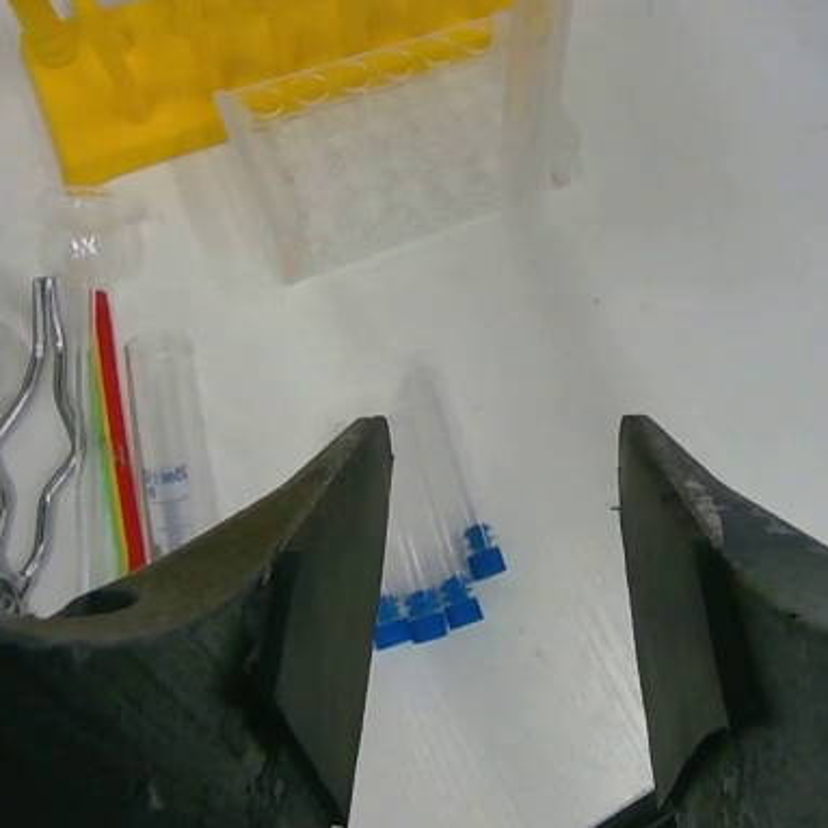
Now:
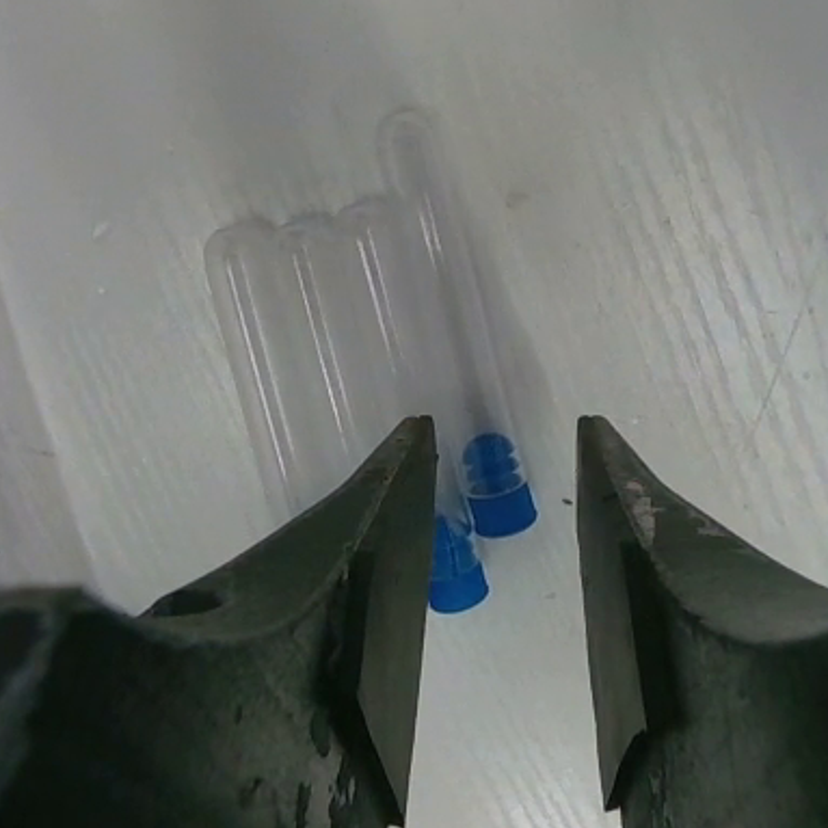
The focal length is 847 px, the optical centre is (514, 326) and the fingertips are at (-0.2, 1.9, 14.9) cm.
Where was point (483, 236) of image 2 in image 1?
[464, 426]
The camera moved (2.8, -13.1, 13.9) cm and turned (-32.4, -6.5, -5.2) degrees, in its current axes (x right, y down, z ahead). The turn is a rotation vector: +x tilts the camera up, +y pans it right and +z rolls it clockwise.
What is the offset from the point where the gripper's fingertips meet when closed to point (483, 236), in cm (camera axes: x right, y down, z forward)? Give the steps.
Match in image 1: (464, 426)
Lens distortion: small
With the camera's turn undone = (464, 426) rotated by (32.4, 6.5, 5.2) degrees = (577, -82)
Shift in y = -82 - 236 = -318 px
Pixels from centre = -82 - 326 = -408 px
Depth = (focal length × move down - pixels from centre × move ahead) / shift = (847 × (-13.1) - (-408) × 13.9) / (-318) = (-11095.7 - (-5671.2)) / (-318) = -5424.5 / (-318) = 17.1 cm
Right of the camera = (x - centre x) × depth / focal length = (483 - 514) × 17.1 / 847 = -0.6 cm
Down from the camera = (y - centre y) × depth / focal length = (236 - 326) × 17.1 / 847 = -1.8 cm
Offset = (right, down, depth) - fingertips = (-0.6, -1.8, 17.1) - (-0.2, 1.9, 14.9) = (-0.4, -3.7, 2.2) cm
Is that point where the fingertips would close? no
